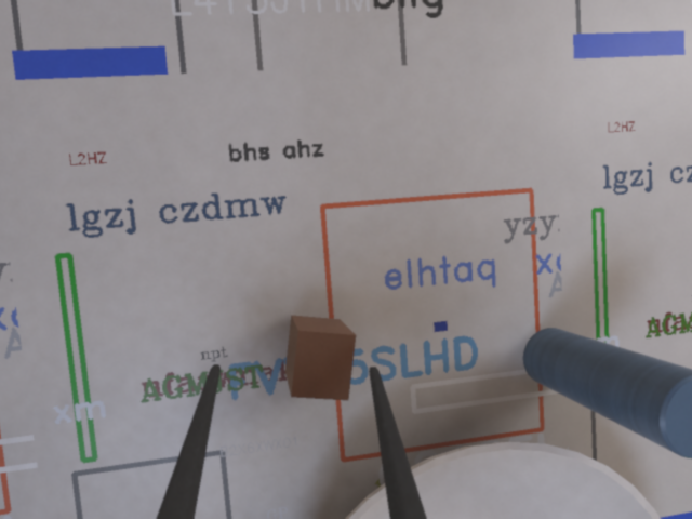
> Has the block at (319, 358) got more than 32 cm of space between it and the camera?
no
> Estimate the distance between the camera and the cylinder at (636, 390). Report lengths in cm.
15.0
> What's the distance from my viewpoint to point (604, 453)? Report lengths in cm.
22.0
